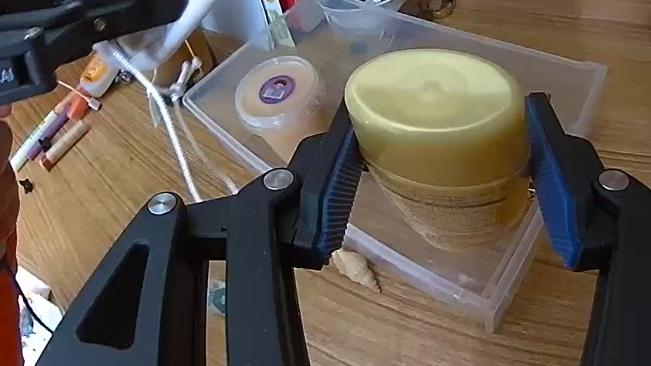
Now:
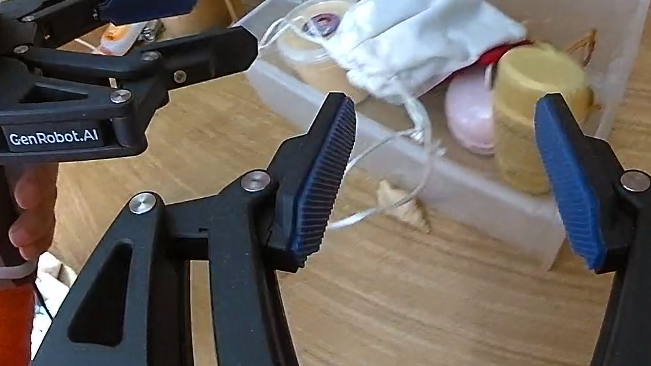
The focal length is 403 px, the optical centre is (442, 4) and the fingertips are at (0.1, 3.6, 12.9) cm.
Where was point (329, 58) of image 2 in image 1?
[285, 123]
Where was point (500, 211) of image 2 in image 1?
[443, 278]
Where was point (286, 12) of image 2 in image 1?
[248, 68]
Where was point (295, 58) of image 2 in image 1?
[252, 124]
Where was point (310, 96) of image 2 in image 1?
[262, 168]
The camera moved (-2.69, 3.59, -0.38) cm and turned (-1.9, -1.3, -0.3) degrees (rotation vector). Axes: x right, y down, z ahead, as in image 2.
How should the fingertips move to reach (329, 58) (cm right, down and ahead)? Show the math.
Same point in image 1: (285, 123)
Lens distortion: too large to triangulate
Depth by eye ≈ 25.3 cm
Right of the camera ≈ -7.4 cm
Down from the camera ≈ 3.5 cm
Offset = (right, down, depth) - fingertips = (-7.4, 3.5, 25.3) - (0.1, 3.6, 12.9) = (-7.5, -0.1, 12.4) cm
Would closing now pinch that exact spot? no
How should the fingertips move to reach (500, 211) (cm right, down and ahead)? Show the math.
Same point in image 1: (443, 278)
Lens distortion: too large to triangulate
Depth by eye ≈ 16.5 cm
Right of the camera ≈ 2.7 cm
Down from the camera ≈ 9.4 cm
Offset = (right, down, depth) - fingertips = (2.7, 9.4, 16.5) - (0.1, 3.6, 12.9) = (2.6, 5.8, 3.6) cm
Would closing now pinch that exact spot? no
